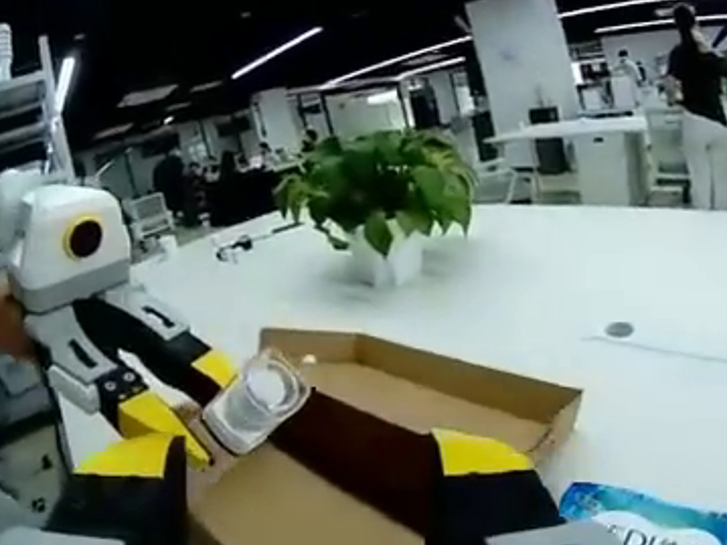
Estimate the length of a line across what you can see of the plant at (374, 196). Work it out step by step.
Actual span ≈ 19.6 cm
Opposite edges: (370, 135), (379, 252)
Apparent span = sqrt((379 - 370)^2 + (252 - 135)^2) = 117 px
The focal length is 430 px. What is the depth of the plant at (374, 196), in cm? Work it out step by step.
Depth = focal length * actual span / apparent span = 430 * 19.6 / 117 = 72.0 cm
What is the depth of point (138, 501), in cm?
7.7
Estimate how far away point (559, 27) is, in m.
4.35
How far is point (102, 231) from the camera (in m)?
0.23
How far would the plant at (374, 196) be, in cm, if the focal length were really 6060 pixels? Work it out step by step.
Depth = focal length * actual span / apparent span = 6060 * 19.6 / 117 = 1015.2 cm
